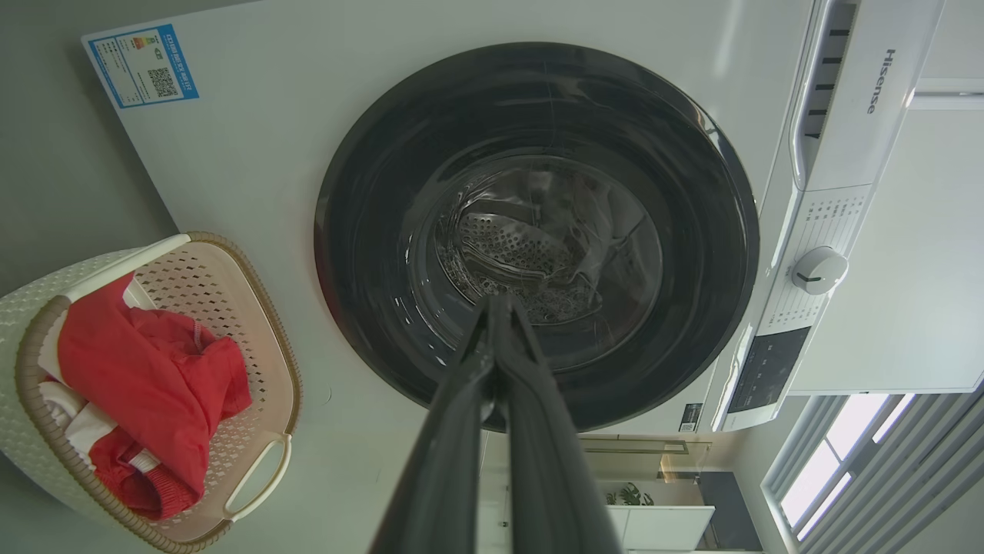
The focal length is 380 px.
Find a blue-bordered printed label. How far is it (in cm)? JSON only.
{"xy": [141, 62], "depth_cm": 34.9}
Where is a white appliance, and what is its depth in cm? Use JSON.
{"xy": [285, 66], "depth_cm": 35.0}
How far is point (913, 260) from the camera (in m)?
0.499
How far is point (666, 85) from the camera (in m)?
0.327
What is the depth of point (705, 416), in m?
0.598
